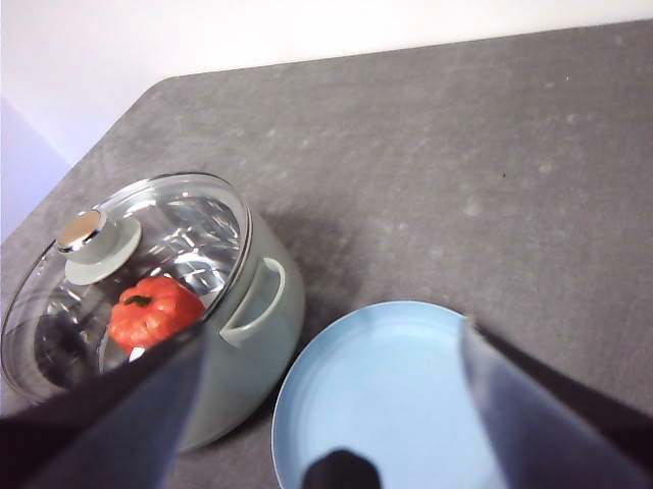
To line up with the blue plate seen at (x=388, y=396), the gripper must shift right.
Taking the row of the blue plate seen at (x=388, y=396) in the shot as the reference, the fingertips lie above it.
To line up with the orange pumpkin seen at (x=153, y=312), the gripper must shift left.
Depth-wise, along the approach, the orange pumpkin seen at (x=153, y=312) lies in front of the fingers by 23.5cm.
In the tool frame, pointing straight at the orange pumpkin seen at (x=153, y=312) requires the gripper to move down.
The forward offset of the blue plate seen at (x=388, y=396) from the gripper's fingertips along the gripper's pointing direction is 19.8cm.
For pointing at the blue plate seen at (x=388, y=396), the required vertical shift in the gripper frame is down.
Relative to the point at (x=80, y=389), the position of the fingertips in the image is higher.
